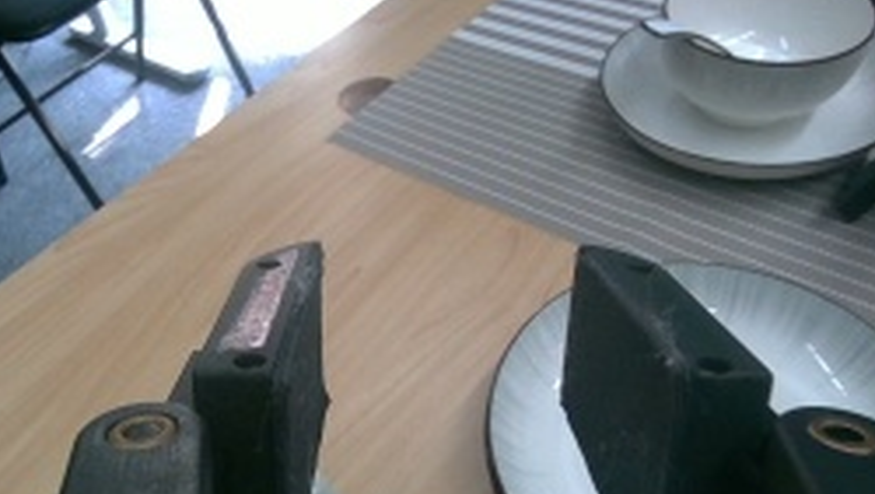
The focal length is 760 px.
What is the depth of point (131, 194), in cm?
52.6
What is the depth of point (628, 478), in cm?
8.6
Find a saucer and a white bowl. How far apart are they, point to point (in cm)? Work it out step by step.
Saucer: pixel (806, 145), depth ≈ 45.0 cm
White bowl: pixel (789, 15), depth ≈ 46.5 cm
Offset across the image ≈ 8.3 cm
Depth offset = 46.5 - 45.0 = 1.5 cm
Distance = sqrt(offset across the image^2 + depth offset^2) = sqrt(8.3^2 + 1.5^2) = 8.4 cm
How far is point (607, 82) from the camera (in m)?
0.483
